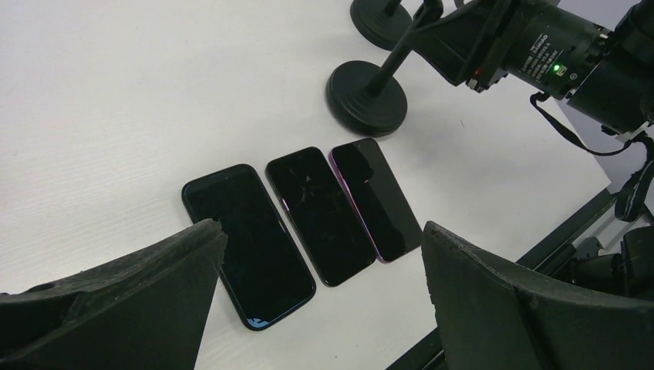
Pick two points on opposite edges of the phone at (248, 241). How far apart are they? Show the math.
Real size ≈ 14.9 cm
Opposite edges: (214, 174), (285, 315)
Apparent size = √((285 - 214)² + (315 - 174)²) = 158 px
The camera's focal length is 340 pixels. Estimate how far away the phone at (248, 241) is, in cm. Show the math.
Distance from the camera = focal length · real size / apparent size = 340 · 14.9 / 158 = 32.1 cm
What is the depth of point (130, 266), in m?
0.091
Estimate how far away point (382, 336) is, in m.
0.342
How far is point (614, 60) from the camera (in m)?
0.239
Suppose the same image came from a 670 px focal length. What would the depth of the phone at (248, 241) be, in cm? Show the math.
Distance from the camera = focal length · real size / apparent size = 670 · 14.9 / 158 = 63.2 cm
